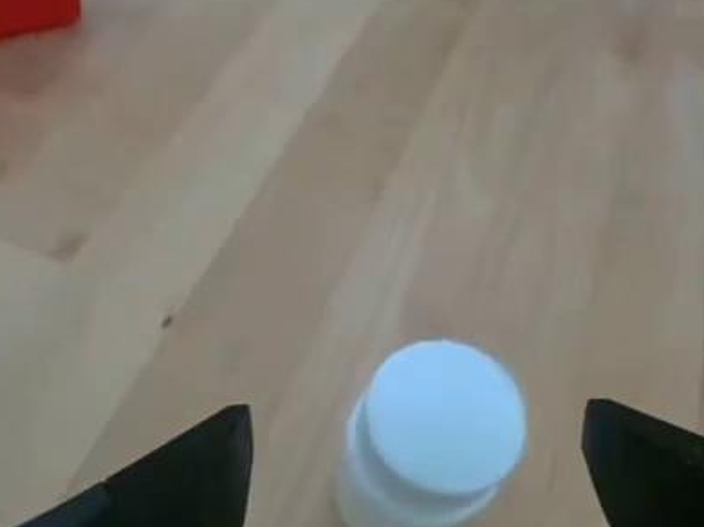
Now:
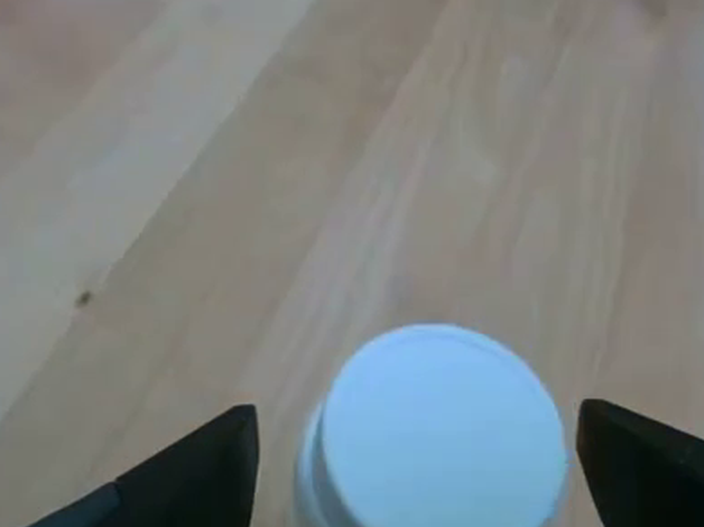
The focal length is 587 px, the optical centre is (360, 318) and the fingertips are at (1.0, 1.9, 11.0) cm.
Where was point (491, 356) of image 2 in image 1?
[472, 364]
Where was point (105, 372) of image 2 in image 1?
[187, 380]
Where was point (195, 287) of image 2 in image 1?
[253, 313]
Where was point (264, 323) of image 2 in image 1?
[307, 342]
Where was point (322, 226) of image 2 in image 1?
[350, 259]
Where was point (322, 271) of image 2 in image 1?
[351, 297]
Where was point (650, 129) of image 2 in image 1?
[622, 165]
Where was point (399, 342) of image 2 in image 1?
[411, 355]
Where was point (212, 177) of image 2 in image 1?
[261, 220]
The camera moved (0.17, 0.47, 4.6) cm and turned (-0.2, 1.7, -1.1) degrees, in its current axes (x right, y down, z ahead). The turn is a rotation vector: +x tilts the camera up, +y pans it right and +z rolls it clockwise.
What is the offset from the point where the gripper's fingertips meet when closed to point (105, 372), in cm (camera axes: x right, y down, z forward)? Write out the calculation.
Same point in image 1: (187, 380)
Lens distortion: small
With the camera's turn undone = (187, 380) rotated by (0.2, -1.7, 1.1) degrees = (167, 375)
Shift in x = 167 - 105 = 62 px
Pixels from centre = 167 - 360 = -193 px
Depth = (focal length * move right - pixels from centre * move ahead) / shift = (587 * 0.17 - (-193) * 4.6) / 62 = (99.79 - (-887.8)) / 62 = 987.59 / 62 = 15.9 cm
Right of the camera = (x - centre x) * depth / focal length = (105 - 360) * 15.9 / 587 = -6.9 cm
Down from the camera = (y - centre y) * depth / focal length = (372 - 318) * 15.9 / 587 = 1.5 cm
From the fingertips = (right, down, depth) - fingertips = (-6.9, 1.5, 15.9) - (1.0, 1.9, 11.0) = (-7.9, -0.4, 4.9) cm
Between the fingers? no
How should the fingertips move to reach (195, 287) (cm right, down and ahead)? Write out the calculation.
Same point in image 1: (253, 313)
Lens distortion: small
With the camera's turn undone = (253, 313) rotated by (0.2, -1.7, 1.1) degrees = (235, 309)
Shift in x = 235 - 195 = 40 px
Pixels from centre = 235 - 360 = -125 px
Depth = (focal length * move right - pixels from centre * move ahead) / shift = (587 * 0.17 - (-125) * 4.6) / 40 = (99.79 - (-575)) / 40 = 674.79 / 40 = 16.9 cm
Right of the camera = (x - centre x) * depth / focal length = (195 - 360) * 16.9 / 587 = -4.8 cm
Down from the camera = (y - centre y) * depth / focal length = (287 - 318) * 16.9 / 587 = -0.9 cm
From the fingertips = (right, down, depth) - fingertips = (-4.8, -0.9, 16.9) - (1.0, 1.9, 11.0) = (-5.8, -2.8, 5.9) cm
Between the fingers? no
